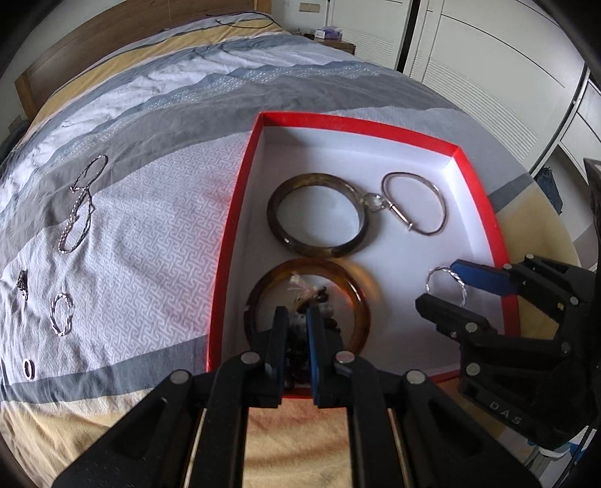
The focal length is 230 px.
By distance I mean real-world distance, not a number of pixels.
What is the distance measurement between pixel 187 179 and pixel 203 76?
340mm

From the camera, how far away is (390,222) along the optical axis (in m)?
0.175

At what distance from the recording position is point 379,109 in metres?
0.259

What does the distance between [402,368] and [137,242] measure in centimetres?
21.5

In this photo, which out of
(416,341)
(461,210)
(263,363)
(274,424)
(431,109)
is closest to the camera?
(263,363)

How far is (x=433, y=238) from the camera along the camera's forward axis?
171 millimetres

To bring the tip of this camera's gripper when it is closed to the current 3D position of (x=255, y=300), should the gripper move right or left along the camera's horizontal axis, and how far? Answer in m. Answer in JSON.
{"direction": "left", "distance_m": 0.024}

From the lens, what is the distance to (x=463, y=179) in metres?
0.178

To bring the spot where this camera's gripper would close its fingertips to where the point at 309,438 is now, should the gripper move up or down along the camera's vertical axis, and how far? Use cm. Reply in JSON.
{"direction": "down", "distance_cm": 7.1}

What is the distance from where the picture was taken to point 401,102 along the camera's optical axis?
289 mm

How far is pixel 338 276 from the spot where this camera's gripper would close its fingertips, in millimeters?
36

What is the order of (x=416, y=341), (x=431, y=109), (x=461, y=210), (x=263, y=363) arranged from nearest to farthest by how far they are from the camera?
(x=263, y=363) → (x=416, y=341) → (x=461, y=210) → (x=431, y=109)

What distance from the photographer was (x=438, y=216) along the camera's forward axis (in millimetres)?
182

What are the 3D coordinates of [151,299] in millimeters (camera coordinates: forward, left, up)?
(134, 101, -32)

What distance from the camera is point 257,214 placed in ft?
0.537

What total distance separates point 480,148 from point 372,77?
25.4 cm

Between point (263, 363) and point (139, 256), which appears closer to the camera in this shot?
point (263, 363)

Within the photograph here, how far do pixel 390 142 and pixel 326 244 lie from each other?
4.98 inches

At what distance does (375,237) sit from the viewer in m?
0.168

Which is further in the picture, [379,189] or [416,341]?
[379,189]

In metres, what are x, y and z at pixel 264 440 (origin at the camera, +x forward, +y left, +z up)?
(0.098, 0.019, -0.108)

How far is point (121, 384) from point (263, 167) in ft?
0.667

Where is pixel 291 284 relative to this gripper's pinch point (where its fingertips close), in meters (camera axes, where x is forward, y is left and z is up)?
(0.013, 0.003, 0.015)

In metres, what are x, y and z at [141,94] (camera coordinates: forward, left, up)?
(0.323, 0.338, 0.342)

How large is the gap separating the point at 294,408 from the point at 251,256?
0.324 feet

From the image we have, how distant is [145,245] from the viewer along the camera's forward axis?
15.3 cm

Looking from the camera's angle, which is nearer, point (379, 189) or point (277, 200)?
point (277, 200)
